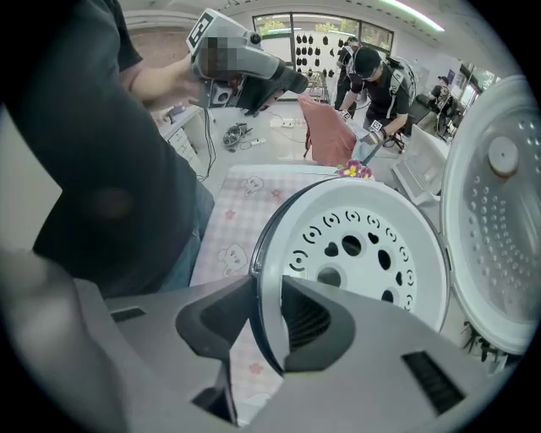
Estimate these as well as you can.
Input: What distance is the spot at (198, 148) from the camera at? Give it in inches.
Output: Around 82.8 in.
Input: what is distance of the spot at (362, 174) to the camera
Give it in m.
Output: Around 0.271 m.
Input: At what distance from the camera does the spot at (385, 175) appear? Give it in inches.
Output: Around 53.5 in.
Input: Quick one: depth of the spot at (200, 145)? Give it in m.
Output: Around 2.059 m.
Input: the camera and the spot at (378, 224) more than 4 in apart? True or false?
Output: True.
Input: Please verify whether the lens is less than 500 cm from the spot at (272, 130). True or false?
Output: True.
